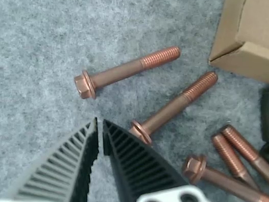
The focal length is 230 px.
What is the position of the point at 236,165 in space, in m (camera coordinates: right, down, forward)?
(0.065, 0.041, 0.154)

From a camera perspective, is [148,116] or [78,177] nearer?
[78,177]

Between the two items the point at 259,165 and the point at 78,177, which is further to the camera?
the point at 259,165

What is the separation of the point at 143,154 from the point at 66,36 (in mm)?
98

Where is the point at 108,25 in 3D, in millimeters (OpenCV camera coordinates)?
(-18, -52, 159)

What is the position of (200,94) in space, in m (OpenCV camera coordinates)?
(0.043, -0.004, 0.156)

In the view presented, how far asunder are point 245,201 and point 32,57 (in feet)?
0.556

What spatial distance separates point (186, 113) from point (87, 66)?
0.075m

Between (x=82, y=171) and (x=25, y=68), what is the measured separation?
0.289ft

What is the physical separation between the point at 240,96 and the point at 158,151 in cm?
6.9

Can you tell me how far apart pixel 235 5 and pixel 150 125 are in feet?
0.308

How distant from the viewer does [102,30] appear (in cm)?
15.8

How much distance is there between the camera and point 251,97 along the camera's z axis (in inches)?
6.63

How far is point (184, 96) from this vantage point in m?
0.153

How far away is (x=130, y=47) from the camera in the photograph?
16.0 centimetres

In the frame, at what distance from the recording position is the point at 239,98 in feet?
0.549

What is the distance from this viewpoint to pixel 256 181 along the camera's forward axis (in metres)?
0.162

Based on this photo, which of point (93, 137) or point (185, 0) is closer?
point (93, 137)

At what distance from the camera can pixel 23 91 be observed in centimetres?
14.6

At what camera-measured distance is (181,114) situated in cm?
16.0

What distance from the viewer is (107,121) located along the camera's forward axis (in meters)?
0.129
